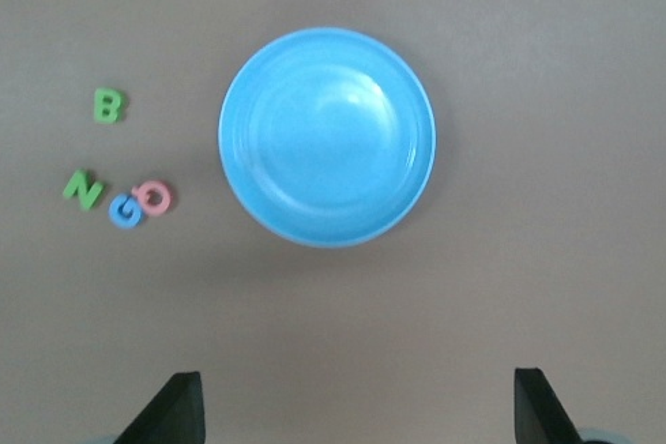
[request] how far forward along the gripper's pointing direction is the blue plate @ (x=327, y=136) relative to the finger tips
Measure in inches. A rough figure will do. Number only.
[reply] 14
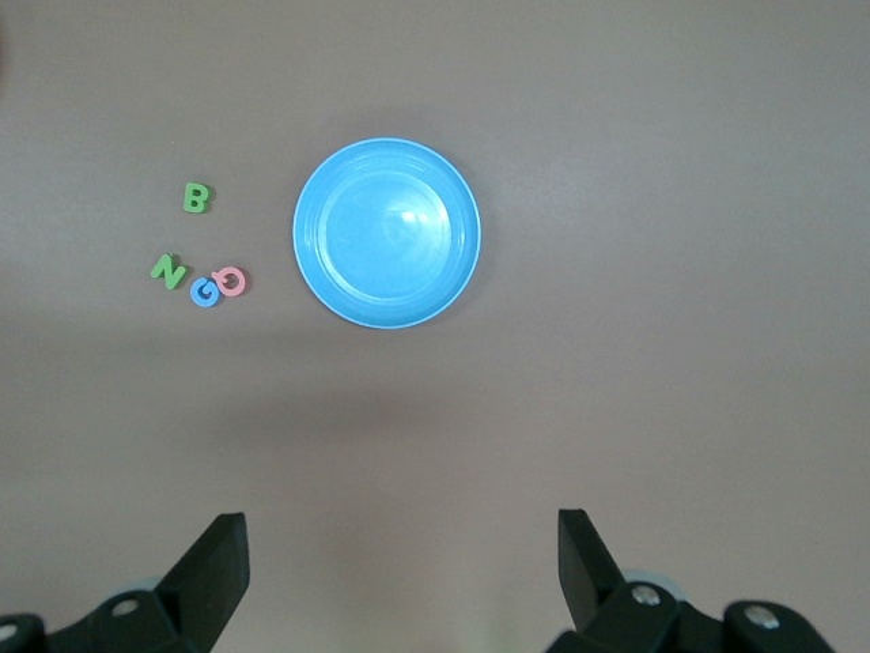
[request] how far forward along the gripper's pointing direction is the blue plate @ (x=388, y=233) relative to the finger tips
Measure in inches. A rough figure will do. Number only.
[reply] 17
